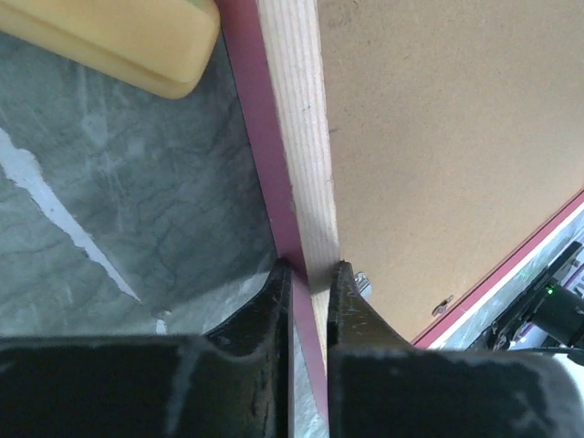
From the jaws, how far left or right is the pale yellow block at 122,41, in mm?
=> left: 32 millimetres
